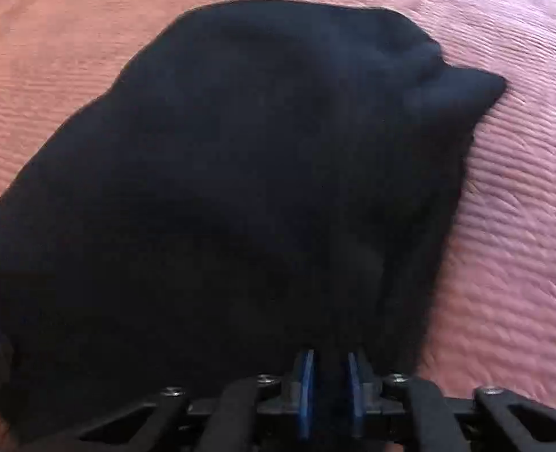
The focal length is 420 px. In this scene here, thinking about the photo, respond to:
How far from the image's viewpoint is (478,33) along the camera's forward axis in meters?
0.396

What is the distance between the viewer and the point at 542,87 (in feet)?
1.075

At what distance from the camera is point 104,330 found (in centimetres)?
16.4

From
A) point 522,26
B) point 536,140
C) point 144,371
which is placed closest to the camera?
point 144,371

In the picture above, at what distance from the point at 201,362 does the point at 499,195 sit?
8.14 inches

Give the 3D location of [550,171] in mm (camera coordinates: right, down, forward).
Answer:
(192, -43, 258)

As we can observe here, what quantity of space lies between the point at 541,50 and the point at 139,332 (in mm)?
469

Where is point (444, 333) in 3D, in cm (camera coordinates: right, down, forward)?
(7.6, 4.9, 18.1)

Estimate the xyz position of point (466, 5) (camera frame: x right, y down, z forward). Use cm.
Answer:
(22.7, -28.5, 44.8)

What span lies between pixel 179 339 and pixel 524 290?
0.585 feet

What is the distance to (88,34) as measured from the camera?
475 millimetres

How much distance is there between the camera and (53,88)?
0.386 metres

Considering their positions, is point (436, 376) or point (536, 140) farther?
point (536, 140)

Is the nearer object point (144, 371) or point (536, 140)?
point (144, 371)

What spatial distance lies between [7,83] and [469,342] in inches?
21.29

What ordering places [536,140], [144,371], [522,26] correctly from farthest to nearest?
[522,26]
[536,140]
[144,371]

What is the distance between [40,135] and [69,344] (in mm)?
247

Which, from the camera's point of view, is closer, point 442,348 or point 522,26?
point 442,348

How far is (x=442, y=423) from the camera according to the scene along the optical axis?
0.241 feet

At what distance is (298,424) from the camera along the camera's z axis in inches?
3.56

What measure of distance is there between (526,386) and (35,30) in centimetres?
73.6

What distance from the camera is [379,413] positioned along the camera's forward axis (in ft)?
0.295

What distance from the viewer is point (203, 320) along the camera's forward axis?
16.4 centimetres
